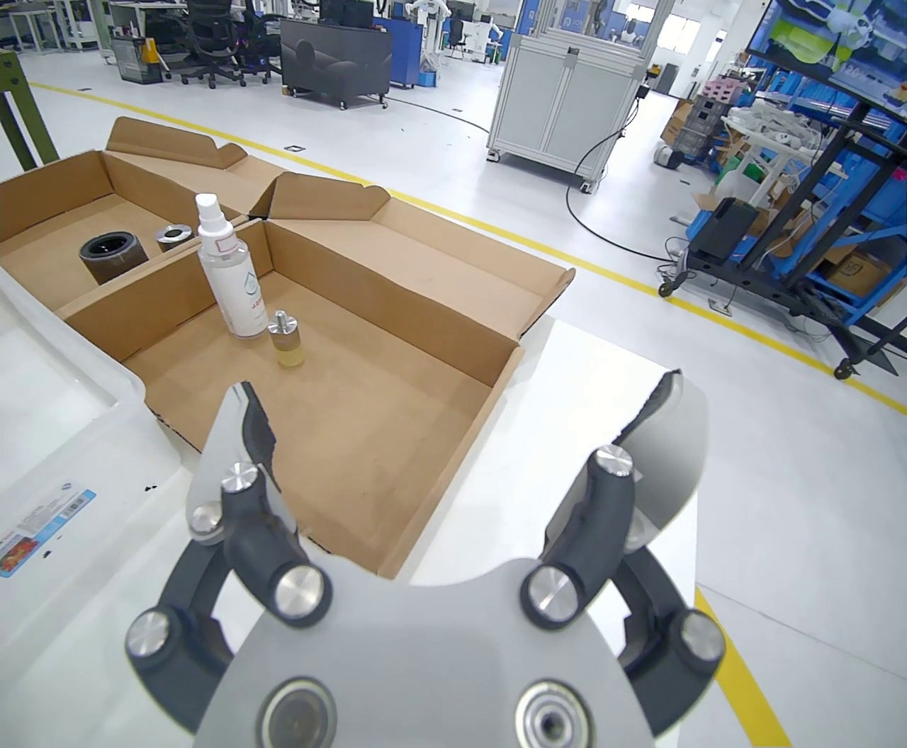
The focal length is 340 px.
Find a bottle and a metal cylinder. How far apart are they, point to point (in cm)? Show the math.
Bottle: pixel (224, 256), depth ≈ 28.2 cm
Metal cylinder: pixel (115, 253), depth ≈ 30.6 cm
Offset in the image plane ≈ 12.7 cm
Depth offset = 30.6 − 28.2 = 2.4 cm
Distance = √(offset in the image plane² + depth offset²) = √(12.7² + 2.4²) = 12.9 cm
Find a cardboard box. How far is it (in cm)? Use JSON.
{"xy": [414, 310], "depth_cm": 35.4}
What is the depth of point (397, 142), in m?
2.732
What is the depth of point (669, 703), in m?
0.053
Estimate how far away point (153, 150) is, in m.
0.510
